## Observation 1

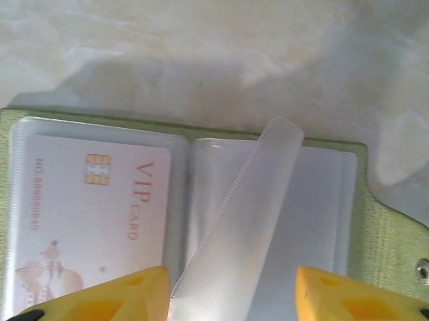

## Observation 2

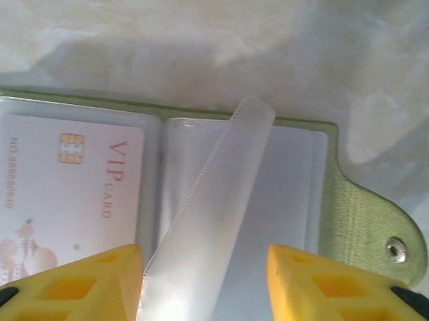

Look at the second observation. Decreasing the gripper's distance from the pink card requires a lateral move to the left.
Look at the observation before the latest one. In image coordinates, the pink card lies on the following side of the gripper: left.
